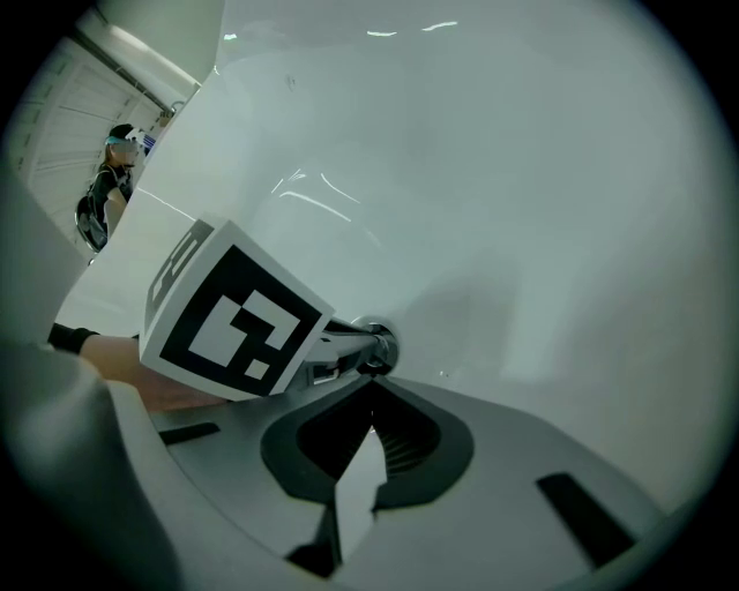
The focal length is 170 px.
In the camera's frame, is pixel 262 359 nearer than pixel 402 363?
Yes

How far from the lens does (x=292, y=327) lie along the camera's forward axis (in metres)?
0.088

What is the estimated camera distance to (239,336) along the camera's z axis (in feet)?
0.235

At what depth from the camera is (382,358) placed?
0.200 metres

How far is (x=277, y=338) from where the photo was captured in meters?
0.084

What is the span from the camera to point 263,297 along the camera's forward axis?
76 mm

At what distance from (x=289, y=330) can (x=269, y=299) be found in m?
0.020

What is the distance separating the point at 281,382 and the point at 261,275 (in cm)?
6.1

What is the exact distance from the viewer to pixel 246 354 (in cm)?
7.4

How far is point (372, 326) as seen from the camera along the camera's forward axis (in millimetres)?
217

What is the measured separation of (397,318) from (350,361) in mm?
73

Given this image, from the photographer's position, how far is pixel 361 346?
17.0 centimetres

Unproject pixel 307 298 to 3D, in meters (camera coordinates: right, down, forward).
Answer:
(-0.034, 0.002, 0.091)

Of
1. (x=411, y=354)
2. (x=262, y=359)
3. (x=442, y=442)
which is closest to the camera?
(x=442, y=442)

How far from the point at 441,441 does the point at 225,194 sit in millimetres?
837

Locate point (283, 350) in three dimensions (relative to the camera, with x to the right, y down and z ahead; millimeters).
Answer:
(-48, 31, 86)

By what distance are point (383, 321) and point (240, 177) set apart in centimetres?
71.8

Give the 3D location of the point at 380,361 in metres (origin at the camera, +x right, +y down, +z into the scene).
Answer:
(0.011, 0.081, 0.200)

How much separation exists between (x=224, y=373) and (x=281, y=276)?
58 millimetres

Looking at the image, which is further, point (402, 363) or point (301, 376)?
point (402, 363)

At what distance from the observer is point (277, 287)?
8.0cm

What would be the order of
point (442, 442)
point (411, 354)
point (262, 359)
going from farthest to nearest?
point (411, 354), point (262, 359), point (442, 442)

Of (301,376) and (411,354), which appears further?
(411,354)
